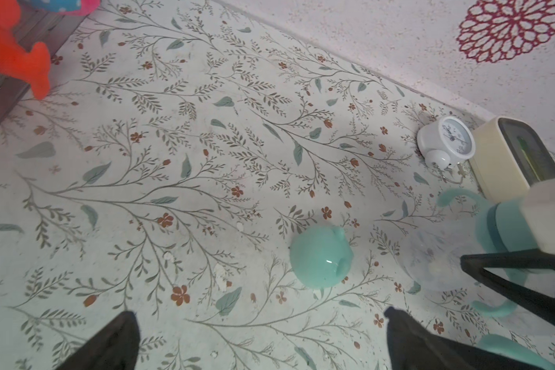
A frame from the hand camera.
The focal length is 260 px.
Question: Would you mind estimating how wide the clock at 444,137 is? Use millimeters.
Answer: 97 mm

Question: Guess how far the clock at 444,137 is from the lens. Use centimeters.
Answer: 45.1 cm

